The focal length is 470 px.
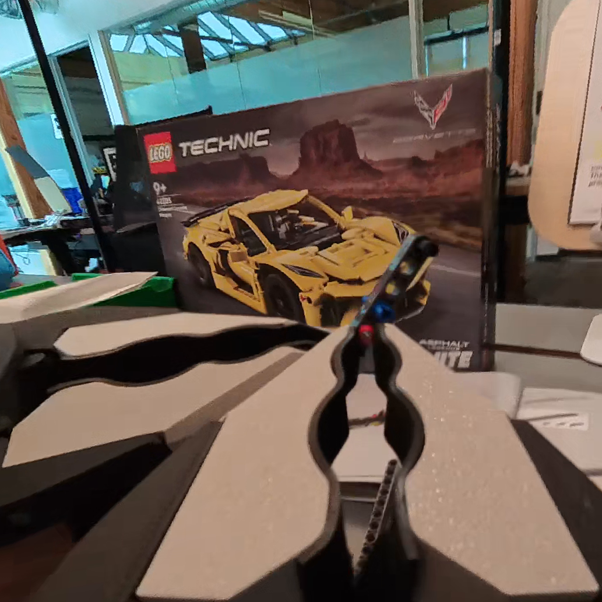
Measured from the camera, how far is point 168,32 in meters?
5.745

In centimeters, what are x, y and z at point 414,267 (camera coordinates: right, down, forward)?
(3.6, -1.0, 14.5)

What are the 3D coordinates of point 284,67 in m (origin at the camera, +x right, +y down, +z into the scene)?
(-0.085, -2.090, 4.856)

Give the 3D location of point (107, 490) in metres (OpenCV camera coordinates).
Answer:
(-0.050, 0.051, 0.128)

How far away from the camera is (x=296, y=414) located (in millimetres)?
96

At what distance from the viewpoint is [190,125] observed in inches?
21.54

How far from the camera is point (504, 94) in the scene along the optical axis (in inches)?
58.21

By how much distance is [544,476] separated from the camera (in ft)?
0.238

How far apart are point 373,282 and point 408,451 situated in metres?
0.381

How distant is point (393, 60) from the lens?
13.629 feet

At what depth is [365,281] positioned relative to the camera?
0.471 m

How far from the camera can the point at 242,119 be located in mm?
509

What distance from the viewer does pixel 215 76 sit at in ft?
17.740
